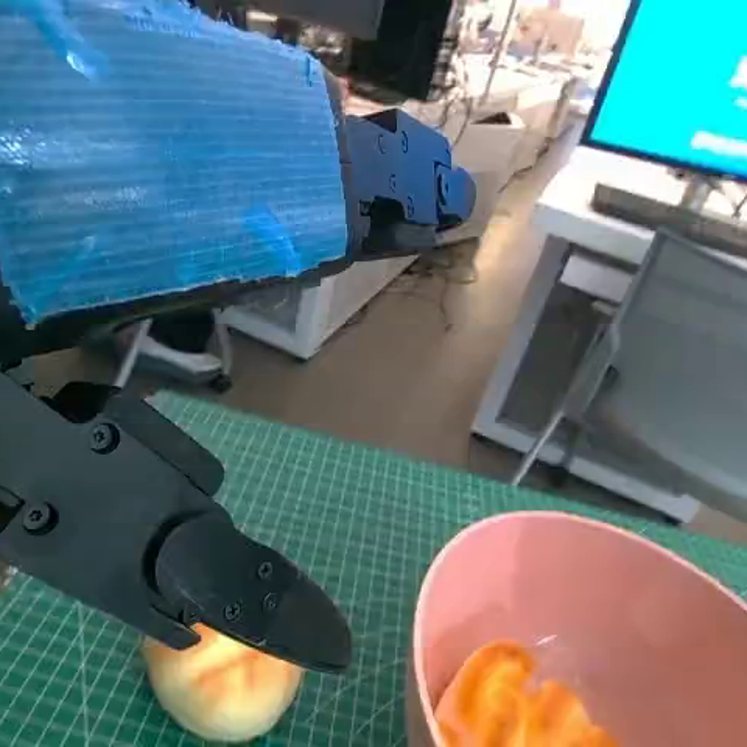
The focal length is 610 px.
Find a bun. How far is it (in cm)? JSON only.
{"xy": [220, 691], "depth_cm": 26.2}
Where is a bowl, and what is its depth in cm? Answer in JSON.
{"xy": [638, 609], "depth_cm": 31.0}
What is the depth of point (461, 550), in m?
0.283
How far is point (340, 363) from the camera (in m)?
1.714
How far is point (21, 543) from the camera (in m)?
0.073
